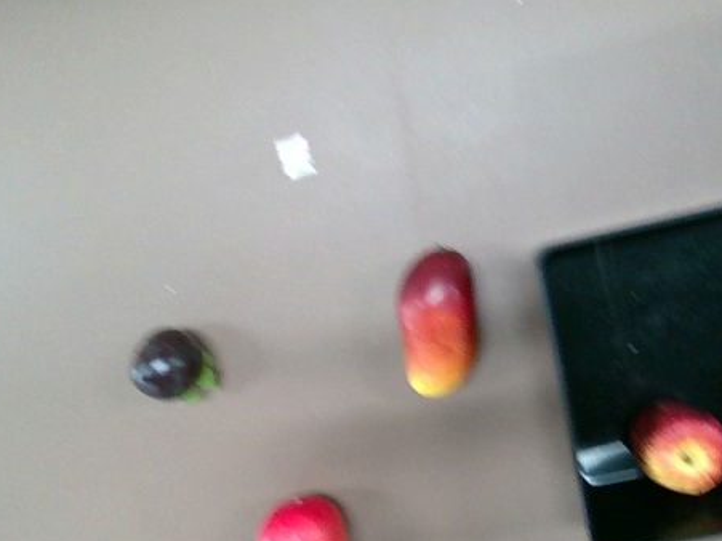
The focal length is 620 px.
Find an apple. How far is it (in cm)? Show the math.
Location: (682, 445)
Endpoints: (665, 487), (696, 410)
Apparent size = √((696 − 665)² + (487 − 410)²) = 83 px
Physical size ≈ 6.6 cm
Distance from the camera = focal length × physical size ÷ apparent size = 620 × 6.6 ÷ 83 = 49.3 cm
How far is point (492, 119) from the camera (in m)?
0.495
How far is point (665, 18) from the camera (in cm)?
46.8
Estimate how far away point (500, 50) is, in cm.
48.3
